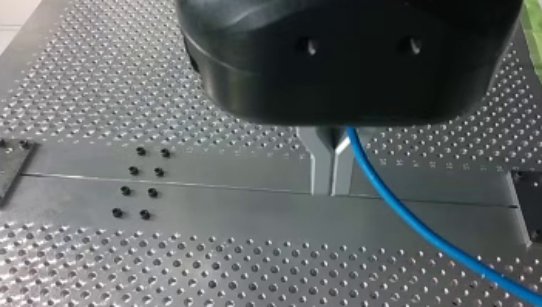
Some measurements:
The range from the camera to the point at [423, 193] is 53.5 centimetres.
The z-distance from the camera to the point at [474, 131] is 59.7 centimetres.
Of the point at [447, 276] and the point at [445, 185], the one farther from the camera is the point at [445, 185].
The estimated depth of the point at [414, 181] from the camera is 54.8 centimetres.
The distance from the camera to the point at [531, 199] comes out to 52.1 centimetres.
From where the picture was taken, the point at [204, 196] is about 53.8 centimetres away.
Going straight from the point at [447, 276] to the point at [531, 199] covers 15.0 centimetres.
